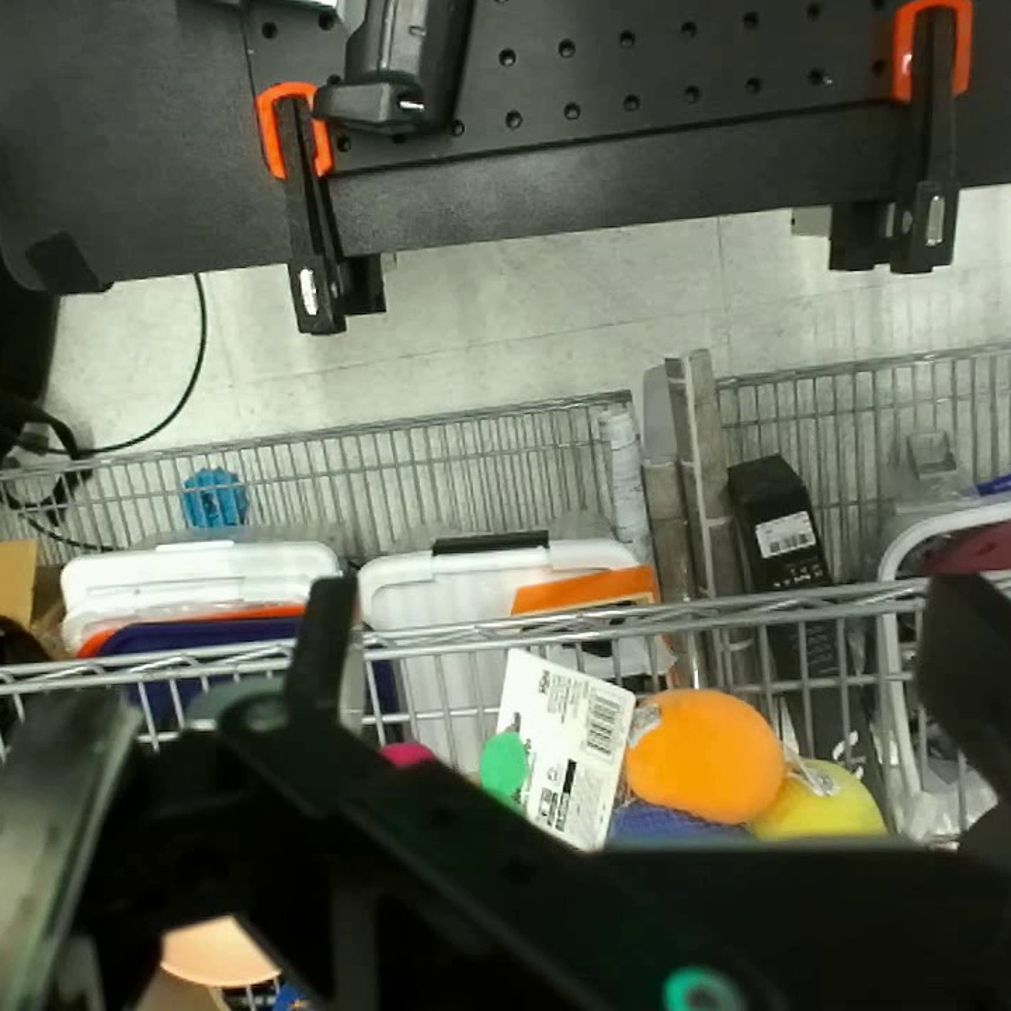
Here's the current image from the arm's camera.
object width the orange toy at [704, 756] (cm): 7.9
